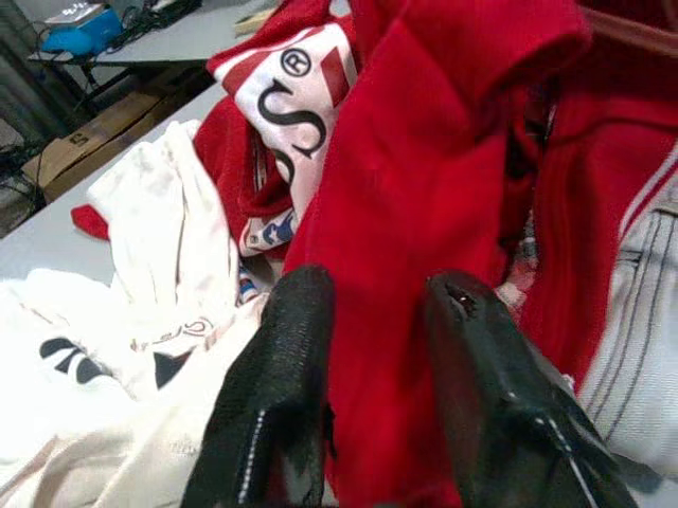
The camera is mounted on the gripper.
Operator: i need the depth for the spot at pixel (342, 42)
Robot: Around 20.0cm.
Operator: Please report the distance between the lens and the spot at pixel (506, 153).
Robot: Depth: 14.1cm.
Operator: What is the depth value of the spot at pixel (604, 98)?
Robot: It's 13.7cm away.
